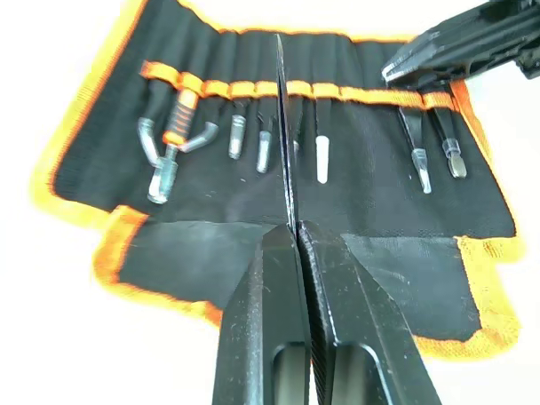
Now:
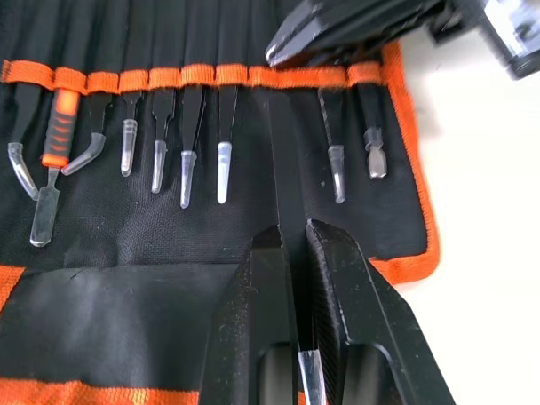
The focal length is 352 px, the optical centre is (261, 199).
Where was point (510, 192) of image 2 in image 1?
out of view
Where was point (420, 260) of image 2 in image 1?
[511, 242]
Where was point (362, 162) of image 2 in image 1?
[443, 164]
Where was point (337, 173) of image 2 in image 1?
[422, 169]
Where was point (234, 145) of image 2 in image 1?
[330, 140]
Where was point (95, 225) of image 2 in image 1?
[206, 192]
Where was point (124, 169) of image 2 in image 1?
[232, 152]
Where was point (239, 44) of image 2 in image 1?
[331, 71]
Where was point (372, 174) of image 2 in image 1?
[454, 174]
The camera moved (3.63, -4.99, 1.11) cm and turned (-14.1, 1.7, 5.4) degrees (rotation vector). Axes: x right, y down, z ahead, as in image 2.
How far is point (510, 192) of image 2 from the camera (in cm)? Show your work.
Match in image 1: out of view, so can't triangulate
Depth by eye ≈ 14.3 cm
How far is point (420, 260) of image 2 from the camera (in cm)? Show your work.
Match in image 1: (511, 242)
Lens distortion: small
Corrected for the turn = (511, 242) rotated by (14.1, -1.7, -5.4) degrees = (496, 132)
Parallax in y = 132 - 260 = -128 px
Pixels from centre = 132 - 199 = -67 px
Depth = (focal length × move down - pixels from centre × move ahead) / parallax = (352 × (-4.99) - (-67) × 1.11) / (-128) = (-1756.48 - (-74.37)) / (-128) = -1682.11 / (-128) = 13.1 cm
